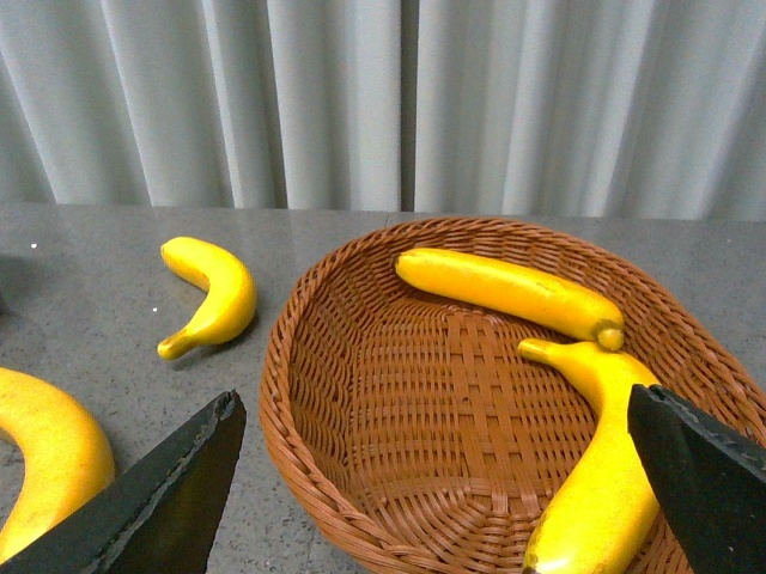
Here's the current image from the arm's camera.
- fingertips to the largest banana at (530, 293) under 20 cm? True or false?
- false
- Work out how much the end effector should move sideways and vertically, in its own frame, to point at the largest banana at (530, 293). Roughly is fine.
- 10 cm right, 11 cm down
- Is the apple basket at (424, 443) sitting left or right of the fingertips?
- right
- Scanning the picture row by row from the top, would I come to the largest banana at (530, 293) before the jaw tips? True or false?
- true
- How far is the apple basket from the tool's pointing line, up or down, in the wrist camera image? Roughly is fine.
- 15 cm down
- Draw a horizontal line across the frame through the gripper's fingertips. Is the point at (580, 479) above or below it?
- below
